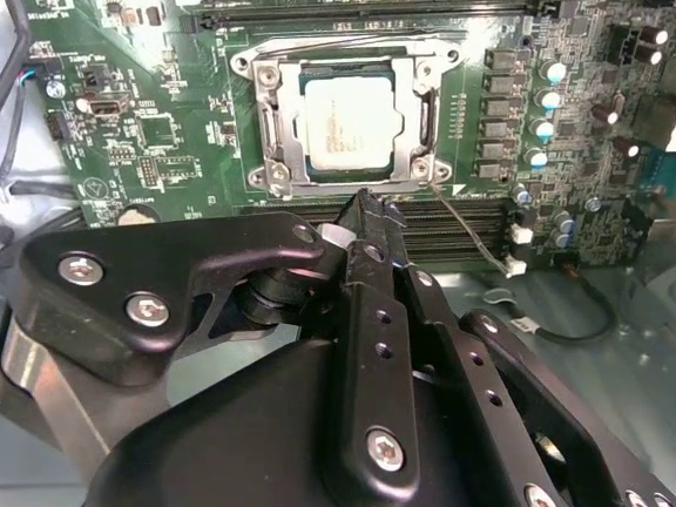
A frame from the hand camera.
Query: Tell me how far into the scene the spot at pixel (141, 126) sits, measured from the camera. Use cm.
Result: about 22.1 centimetres
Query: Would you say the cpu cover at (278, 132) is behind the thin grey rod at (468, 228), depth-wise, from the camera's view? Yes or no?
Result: no
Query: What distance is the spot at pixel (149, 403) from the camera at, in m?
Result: about 0.068 metres
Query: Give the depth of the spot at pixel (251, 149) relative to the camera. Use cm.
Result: about 22.8 centimetres
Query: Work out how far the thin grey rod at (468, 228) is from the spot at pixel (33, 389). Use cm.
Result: about 21.7 centimetres
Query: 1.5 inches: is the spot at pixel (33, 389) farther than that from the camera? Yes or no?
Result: yes
